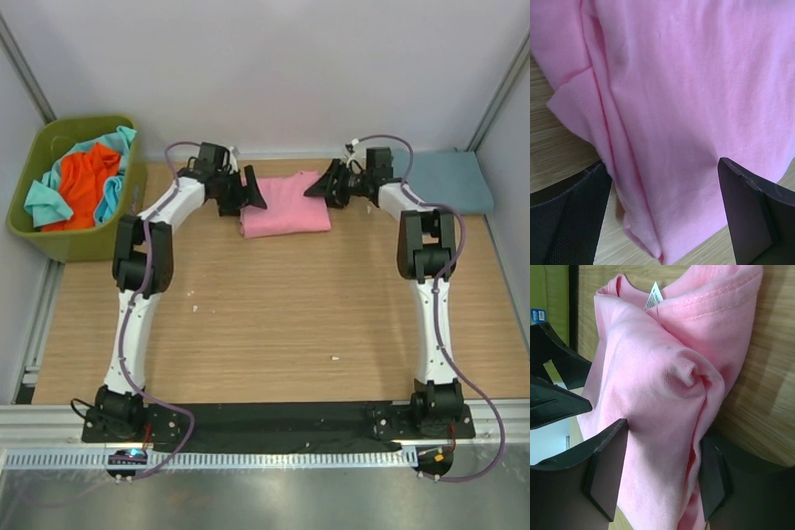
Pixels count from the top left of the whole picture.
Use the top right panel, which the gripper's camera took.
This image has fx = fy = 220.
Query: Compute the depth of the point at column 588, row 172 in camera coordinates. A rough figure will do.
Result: 11 cm
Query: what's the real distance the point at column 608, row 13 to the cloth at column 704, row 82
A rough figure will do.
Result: 7 cm
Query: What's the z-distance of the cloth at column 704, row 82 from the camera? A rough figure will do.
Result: 14 cm
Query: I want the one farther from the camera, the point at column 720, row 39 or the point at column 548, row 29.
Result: The point at column 720, row 39
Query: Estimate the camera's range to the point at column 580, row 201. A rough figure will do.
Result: 10 cm
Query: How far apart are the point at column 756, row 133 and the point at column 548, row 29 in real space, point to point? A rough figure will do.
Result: 16 cm
